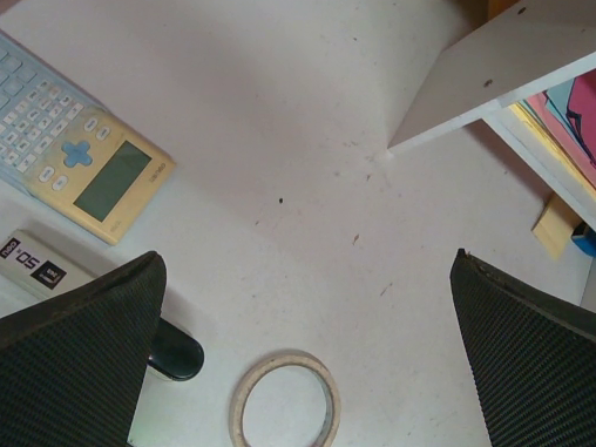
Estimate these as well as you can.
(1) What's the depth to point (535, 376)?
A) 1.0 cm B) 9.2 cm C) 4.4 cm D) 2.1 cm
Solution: B
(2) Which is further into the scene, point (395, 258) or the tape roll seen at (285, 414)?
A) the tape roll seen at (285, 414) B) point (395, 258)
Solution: B
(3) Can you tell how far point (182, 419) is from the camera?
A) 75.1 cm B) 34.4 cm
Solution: B
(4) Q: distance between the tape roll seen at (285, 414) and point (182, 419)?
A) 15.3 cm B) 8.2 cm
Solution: B
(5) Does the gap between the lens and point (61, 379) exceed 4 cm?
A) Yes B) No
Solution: A
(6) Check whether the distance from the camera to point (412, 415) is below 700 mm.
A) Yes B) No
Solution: A
